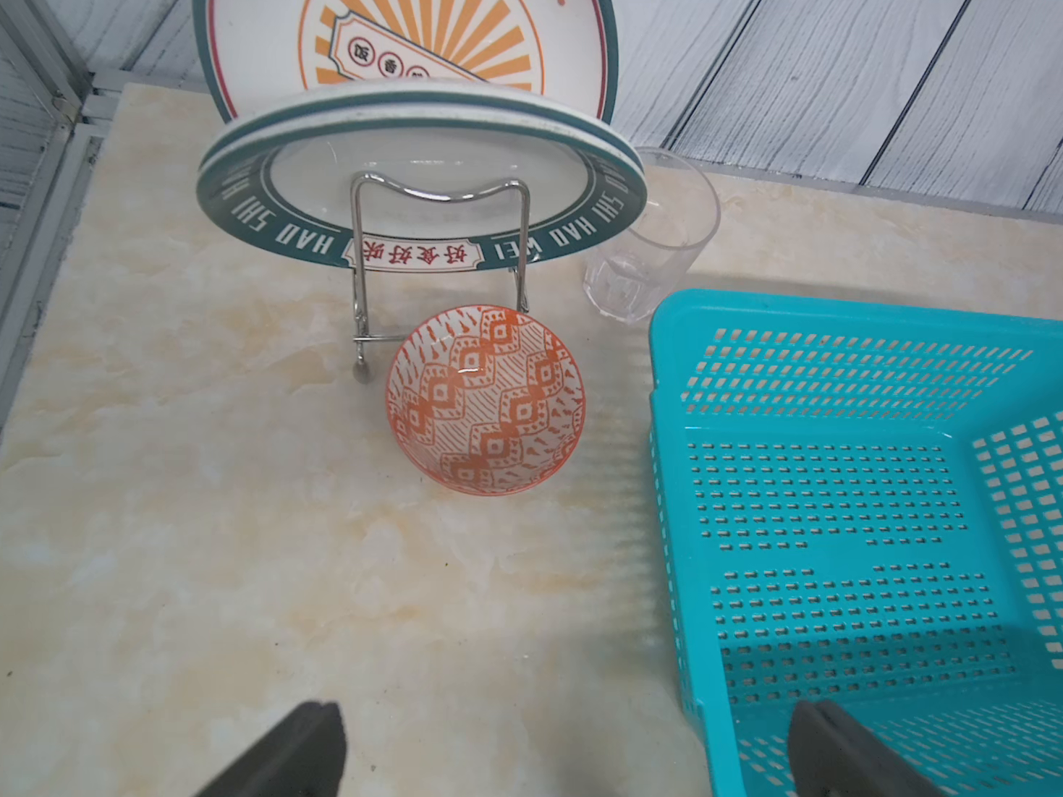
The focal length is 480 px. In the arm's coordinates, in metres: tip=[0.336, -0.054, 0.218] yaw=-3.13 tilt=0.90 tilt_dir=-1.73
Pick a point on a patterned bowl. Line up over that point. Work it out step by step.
Patterned bowl: at (485, 385)
Where the gripper would land: (476, 682)
Offset right in the picture ~ -0.007 m
Offset up in the picture ~ 0.172 m
Picture right, in the arm's axes = (cos(yaw), sin(yaw)) = (cos(-3.13), sin(-3.13)) = (-1.000, -0.012)
Picture up, in the arm's axes = (-sin(yaw), cos(yaw)) = (0.012, -1.000)
Move = offset right * picture right + offset up * picture up = -0.007 * (-1.000, -0.012) + 0.172 * (0.012, -1.000) = (0.009, -0.172) m
New position = tip + move = (0.336, -0.054) + (0.009, -0.172) = (0.345, -0.226) m
Distance to move = sqrt(0.009**2 + (-0.172)**2) = 0.172 m
Lined up before the move (within 0.02 m)? 0.172 >= 0.02, so no
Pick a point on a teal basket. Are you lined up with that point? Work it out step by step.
Teal basket: at (943, 553)
Where the gripper would land: (476, 682)
Offset right in the picture ~ 0.348 m
Offset up in the picture ~ 0.083 m
Picture right, in the arm's axes = (cos(yaw), sin(yaw)) = (cos(-3.13), sin(-3.13)) = (-1.000, -0.012)
Picture up, in the arm's axes = (-sin(yaw), cos(yaw)) = (0.012, -1.000)
Move = offset right * picture right + offset up * picture up = 0.348 * (-1.000, -0.012) + 0.083 * (0.012, -1.000) = (-0.347, -0.087) m
New position = tip + move = (0.336, -0.054) + (-0.347, -0.087) = (-0.011, -0.141) m
Distance to move = sqrt((-0.347)**2 + (-0.087)**2) = 0.358 m
Lined up (within 0.02 m)? 0.358 >= 0.02, so no
